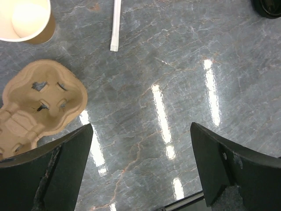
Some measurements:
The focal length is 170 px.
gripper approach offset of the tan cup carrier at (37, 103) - 10.8 cm
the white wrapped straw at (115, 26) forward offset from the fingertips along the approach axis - 22.8 cm
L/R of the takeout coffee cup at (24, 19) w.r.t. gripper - left
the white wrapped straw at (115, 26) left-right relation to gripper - left
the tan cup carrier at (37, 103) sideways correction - 17.7 cm left
